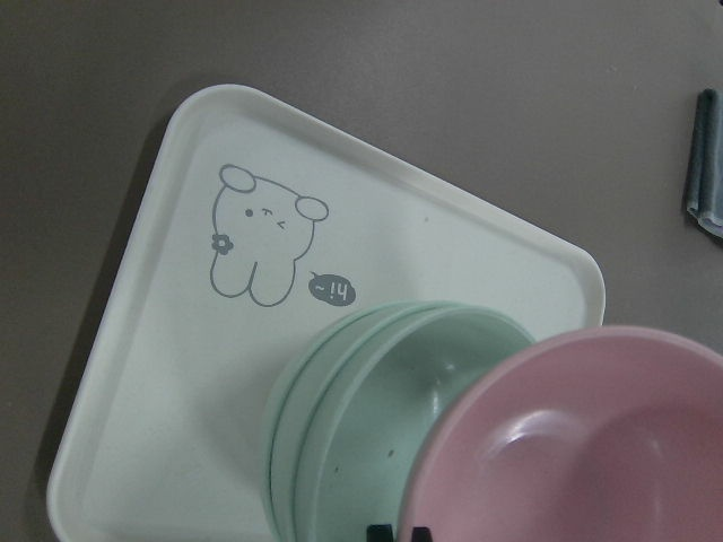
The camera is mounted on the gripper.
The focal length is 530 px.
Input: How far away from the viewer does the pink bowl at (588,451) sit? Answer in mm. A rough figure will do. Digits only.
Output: 194
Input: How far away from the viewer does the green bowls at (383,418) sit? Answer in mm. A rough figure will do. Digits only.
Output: 238
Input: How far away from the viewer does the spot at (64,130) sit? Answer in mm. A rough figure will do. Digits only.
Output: 225
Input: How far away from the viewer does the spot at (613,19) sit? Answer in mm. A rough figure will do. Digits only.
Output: 409
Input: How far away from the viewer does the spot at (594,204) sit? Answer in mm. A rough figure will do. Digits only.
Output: 391
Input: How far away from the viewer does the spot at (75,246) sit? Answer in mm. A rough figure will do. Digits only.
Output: 225
